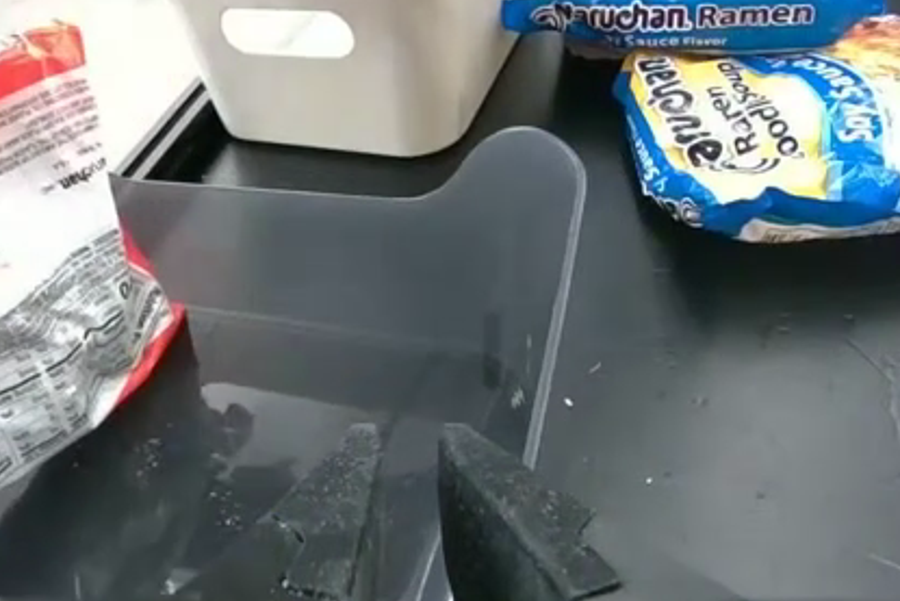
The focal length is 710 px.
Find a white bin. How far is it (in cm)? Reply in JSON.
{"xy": [352, 42], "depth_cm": 26.9}
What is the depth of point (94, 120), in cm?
19.3
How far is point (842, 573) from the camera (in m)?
0.166
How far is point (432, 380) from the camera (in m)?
0.224
